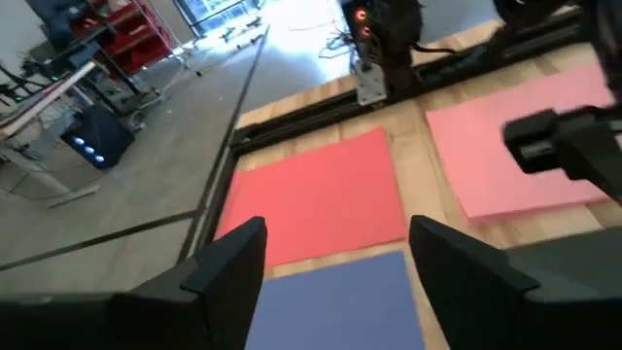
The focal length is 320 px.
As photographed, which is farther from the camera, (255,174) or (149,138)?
(149,138)

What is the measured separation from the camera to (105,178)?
10.258ft

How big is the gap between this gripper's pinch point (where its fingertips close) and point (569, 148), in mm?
185

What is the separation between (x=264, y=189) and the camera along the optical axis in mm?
569

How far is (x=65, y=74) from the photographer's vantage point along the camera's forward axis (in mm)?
3319

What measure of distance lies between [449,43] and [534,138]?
0.51 meters

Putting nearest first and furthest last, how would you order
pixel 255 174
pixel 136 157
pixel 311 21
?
pixel 255 174, pixel 136 157, pixel 311 21

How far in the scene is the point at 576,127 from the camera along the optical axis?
0.645 ft

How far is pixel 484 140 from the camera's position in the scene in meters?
0.44

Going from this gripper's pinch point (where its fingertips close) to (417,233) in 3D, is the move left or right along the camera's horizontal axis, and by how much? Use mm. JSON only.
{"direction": "right", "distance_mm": 23}

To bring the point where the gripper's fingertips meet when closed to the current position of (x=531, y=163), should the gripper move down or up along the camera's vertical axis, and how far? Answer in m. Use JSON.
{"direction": "up", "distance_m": 0.029}

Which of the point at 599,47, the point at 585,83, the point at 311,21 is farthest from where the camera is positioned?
the point at 311,21

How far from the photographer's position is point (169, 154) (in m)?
2.90

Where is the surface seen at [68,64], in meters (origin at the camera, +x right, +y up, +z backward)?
(-2.703, 1.248, -3.436)

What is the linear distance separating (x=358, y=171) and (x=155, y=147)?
3.17 meters

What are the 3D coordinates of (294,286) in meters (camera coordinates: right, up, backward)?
(-0.024, -0.140, -0.405)

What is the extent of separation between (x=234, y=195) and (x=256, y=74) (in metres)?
3.07

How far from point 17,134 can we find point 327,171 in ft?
11.54

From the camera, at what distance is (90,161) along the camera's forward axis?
320.1 cm

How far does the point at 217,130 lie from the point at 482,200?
271.0cm

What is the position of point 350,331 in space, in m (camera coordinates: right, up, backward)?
(0.040, -0.165, -0.337)

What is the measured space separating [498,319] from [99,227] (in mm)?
2964

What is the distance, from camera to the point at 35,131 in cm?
305.2

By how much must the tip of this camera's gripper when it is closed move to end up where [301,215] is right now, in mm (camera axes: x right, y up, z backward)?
(-28, -39, -377)

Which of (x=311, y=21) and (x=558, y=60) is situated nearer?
(x=558, y=60)

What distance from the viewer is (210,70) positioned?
13.811 ft

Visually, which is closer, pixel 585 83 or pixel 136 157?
pixel 585 83
